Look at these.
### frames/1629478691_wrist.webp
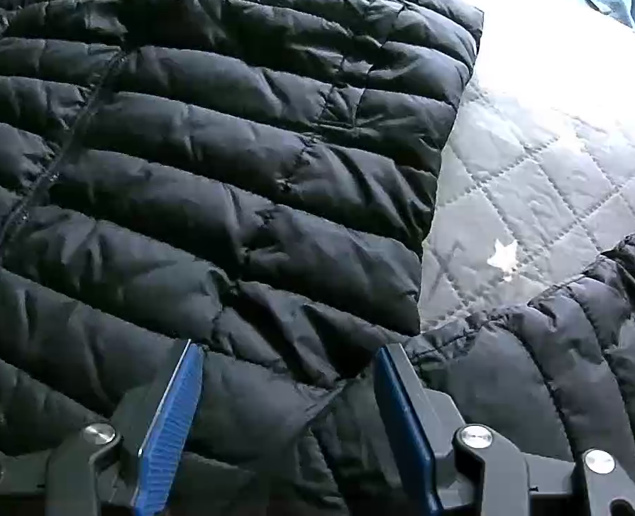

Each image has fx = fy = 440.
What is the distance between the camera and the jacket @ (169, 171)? 8.4 inches.
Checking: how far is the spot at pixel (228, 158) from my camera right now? 8.5 inches.
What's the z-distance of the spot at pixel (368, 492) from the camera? 5.7 inches.
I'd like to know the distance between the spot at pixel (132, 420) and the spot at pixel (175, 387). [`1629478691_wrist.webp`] 0.7 inches.
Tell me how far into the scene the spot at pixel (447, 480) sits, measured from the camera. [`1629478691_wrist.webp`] 2.8 inches.
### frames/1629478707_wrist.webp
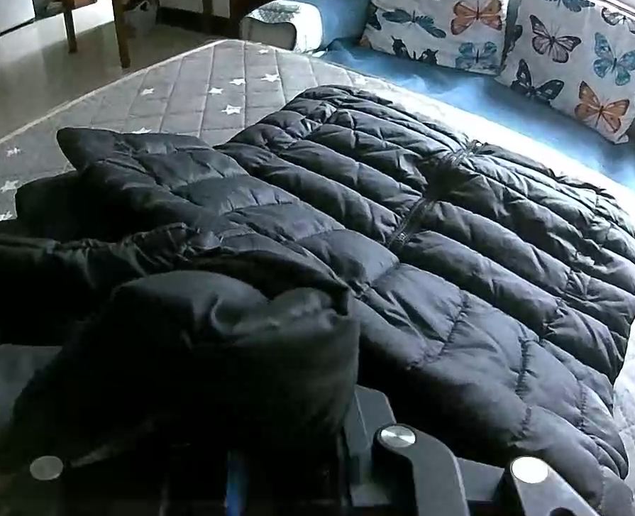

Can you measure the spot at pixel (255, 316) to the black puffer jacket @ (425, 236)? 11.7 inches.
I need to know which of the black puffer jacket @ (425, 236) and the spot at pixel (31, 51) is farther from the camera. The spot at pixel (31, 51).
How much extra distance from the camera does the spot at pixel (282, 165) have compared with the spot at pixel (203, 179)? 3.3 inches.
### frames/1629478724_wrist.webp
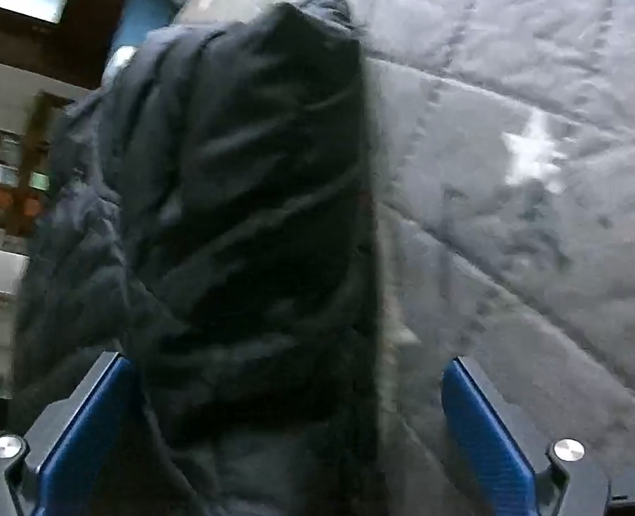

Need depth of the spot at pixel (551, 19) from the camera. 4.1 inches.
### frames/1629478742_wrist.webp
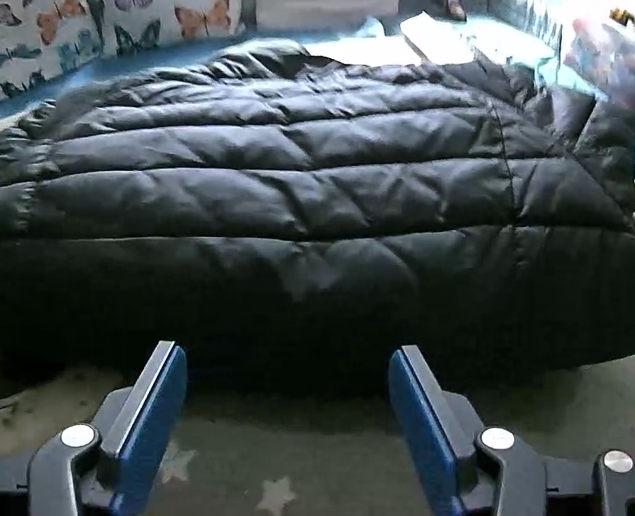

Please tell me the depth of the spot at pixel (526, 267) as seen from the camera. 6.8 inches.
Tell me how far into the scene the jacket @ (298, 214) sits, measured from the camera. 7.6 inches.
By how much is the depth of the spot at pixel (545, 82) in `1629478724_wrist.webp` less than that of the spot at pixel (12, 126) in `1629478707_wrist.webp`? 71.5 inches.
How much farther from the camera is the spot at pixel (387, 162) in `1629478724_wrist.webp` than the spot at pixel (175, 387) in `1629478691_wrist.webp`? 2.3 inches.
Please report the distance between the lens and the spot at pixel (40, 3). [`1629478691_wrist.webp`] 10.5 inches.
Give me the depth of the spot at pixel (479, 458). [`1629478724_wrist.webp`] 3.5 inches.
